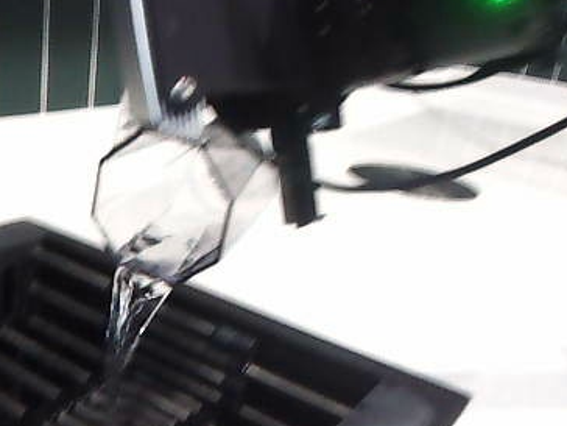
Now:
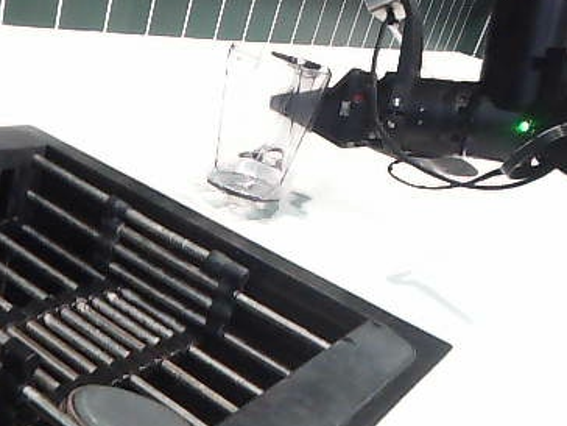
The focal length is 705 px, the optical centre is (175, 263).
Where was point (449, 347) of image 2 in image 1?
[467, 398]
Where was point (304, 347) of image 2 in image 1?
[323, 415]
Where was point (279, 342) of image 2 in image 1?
[298, 411]
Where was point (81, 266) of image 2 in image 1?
[90, 352]
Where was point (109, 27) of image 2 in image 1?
[96, 102]
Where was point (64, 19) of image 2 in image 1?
[51, 101]
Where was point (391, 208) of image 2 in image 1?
[395, 248]
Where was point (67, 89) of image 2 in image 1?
[61, 171]
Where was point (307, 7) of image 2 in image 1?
hidden
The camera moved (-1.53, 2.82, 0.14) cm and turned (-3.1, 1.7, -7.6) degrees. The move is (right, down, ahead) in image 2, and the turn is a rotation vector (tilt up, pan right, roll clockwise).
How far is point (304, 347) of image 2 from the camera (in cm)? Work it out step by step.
Match in image 1: (323, 415)
Lens distortion: small
Without the rotation = (323, 415) rotated by (3.1, -1.7, 7.6) degrees = (281, 391)
Parallax in y = 391 - 347 = 44 px
Pixels from centre = 391 - 263 = 128 px
Depth = (focal length * move down - pixels from centre * move ahead) / parallax = (705 * 2.82 - 128 * 0.14) / 44 = (1988.1 - 17.92) / 44 = 1970.18 / 44 = 44.8 cm
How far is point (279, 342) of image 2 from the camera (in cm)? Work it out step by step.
Match in image 1: (298, 411)
Lens distortion: small
Without the rotation = (298, 411) rotated by (3.1, -1.7, 7.6) degrees = (258, 384)
Parallax in y = 384 - 342 = 42 px
Pixels from centre = 384 - 263 = 121 px
Depth = (focal length * move down - pixels from centre * move ahead) / parallax = (705 * 2.82 - 121 * 0.14) / 42 = (1988.1 - 16.94) / 42 = 1971.16 / 42 = 46.9 cm
